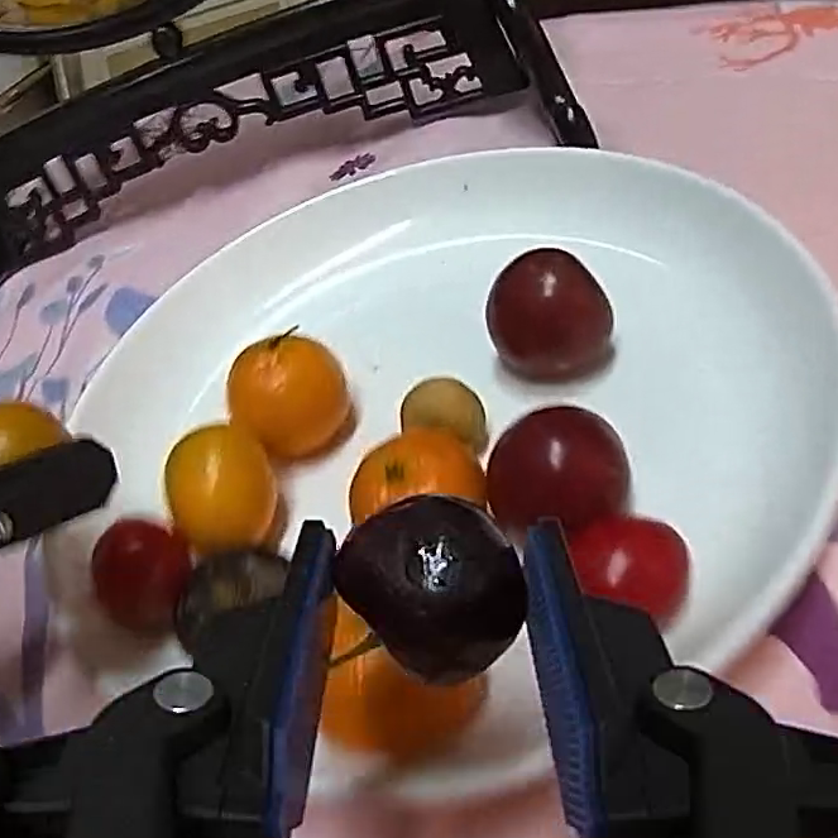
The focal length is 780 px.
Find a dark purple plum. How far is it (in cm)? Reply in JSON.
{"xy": [435, 588], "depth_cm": 11.4}
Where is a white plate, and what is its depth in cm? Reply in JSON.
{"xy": [700, 231], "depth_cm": 25.8}
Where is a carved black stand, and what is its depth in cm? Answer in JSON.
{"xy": [245, 105], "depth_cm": 40.8}
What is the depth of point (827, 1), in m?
0.427
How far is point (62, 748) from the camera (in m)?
0.073
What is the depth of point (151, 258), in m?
0.403
